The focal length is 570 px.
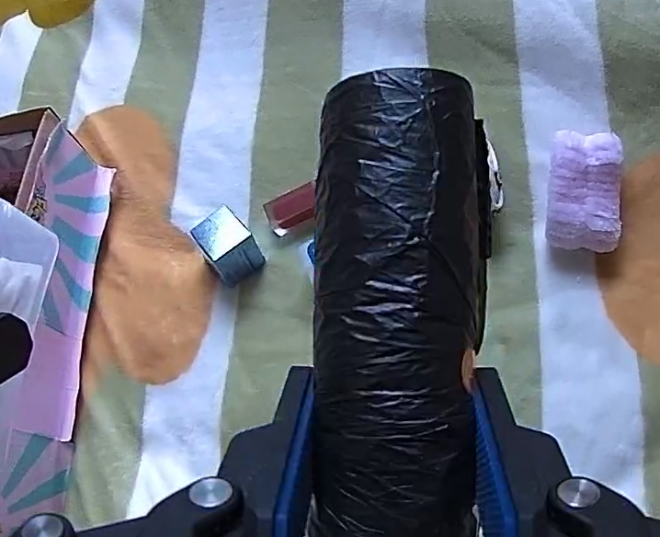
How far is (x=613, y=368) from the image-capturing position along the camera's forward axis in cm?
32.7

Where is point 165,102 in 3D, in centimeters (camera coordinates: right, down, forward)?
(-15.0, -14.6, 47.2)

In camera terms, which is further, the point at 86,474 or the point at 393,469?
the point at 86,474

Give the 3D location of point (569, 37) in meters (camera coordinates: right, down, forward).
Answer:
(0.180, -0.176, 0.374)

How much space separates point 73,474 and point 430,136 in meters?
0.385

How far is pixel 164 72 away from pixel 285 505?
0.479 metres

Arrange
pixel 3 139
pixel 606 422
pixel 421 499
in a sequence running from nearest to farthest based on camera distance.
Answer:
1. pixel 421 499
2. pixel 606 422
3. pixel 3 139

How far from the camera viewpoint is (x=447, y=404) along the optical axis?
0.102 meters

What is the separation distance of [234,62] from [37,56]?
0.794 ft

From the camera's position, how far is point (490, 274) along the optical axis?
0.373m

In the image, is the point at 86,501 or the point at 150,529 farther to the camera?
the point at 86,501

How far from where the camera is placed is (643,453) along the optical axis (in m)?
0.301

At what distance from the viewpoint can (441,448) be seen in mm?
99

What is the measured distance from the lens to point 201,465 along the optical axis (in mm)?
371

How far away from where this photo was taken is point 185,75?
0.476 metres

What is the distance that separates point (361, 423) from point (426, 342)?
1.9 centimetres

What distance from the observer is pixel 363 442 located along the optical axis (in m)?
0.101

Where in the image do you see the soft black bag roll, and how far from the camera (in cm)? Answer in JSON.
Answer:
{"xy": [398, 397], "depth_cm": 10.1}
